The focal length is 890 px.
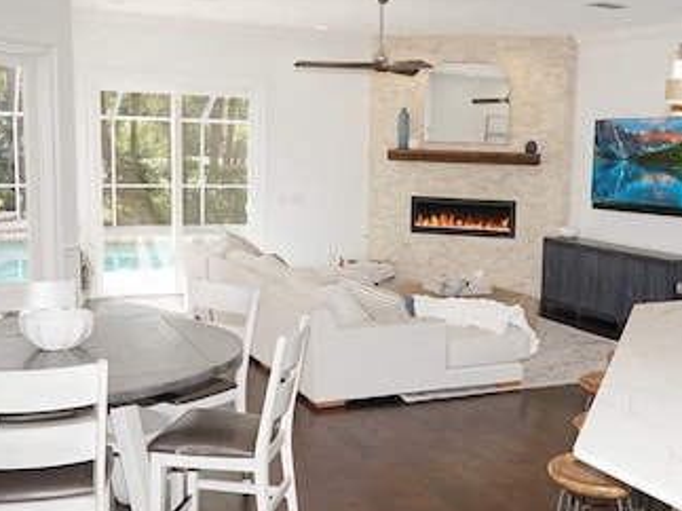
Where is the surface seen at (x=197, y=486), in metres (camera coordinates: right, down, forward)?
(-0.62, 1.01, 3.95)

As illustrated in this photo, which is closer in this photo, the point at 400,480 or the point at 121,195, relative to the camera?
the point at 400,480

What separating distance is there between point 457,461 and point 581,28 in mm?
5577

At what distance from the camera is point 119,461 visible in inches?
164

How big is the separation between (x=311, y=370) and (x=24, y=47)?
323cm

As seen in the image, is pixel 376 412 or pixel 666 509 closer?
pixel 666 509

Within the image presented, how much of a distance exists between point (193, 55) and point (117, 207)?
73.8 inches

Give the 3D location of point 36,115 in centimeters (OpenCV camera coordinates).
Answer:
(-228, -106, 699)

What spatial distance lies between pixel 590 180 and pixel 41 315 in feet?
23.3

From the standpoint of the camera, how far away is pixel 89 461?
3309mm

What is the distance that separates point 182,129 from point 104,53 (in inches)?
44.1

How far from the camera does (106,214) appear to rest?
9932mm

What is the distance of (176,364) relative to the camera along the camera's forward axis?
367 cm

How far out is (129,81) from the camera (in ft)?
32.5

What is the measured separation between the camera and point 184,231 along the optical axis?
33.8ft

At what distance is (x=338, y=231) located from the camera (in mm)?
10826

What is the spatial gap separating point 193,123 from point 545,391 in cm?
552

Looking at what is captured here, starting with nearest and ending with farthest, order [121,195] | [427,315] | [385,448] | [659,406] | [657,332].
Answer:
[659,406]
[657,332]
[385,448]
[427,315]
[121,195]

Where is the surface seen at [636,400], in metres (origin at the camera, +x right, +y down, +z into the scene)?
(0.99, 0.49, 2.89)

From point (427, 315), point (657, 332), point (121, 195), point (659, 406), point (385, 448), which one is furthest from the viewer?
point (121, 195)

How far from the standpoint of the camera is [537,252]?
33.0 ft

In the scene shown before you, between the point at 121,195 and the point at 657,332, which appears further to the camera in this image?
the point at 121,195

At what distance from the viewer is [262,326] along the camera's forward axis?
6.87 meters
